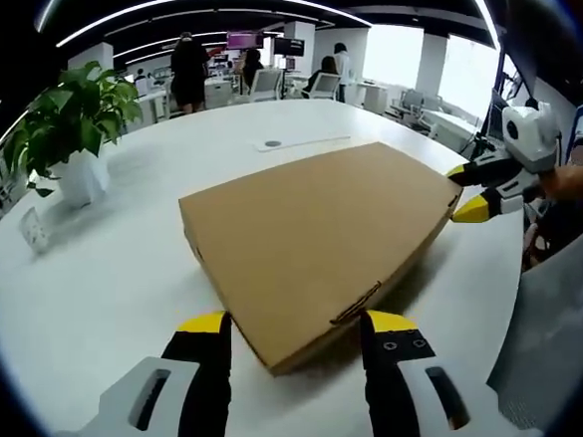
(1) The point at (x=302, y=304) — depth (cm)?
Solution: Maybe 10.4 centimetres.
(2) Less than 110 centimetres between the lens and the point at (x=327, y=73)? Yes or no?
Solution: No
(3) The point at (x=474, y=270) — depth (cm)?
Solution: Depth: 22.3 centimetres.
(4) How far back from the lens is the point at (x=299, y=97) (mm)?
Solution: The depth is 2916 millimetres.
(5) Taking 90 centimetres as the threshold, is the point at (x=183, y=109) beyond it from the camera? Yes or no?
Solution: Yes
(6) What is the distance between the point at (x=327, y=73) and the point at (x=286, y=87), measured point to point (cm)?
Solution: Best guess: 156.8 centimetres.
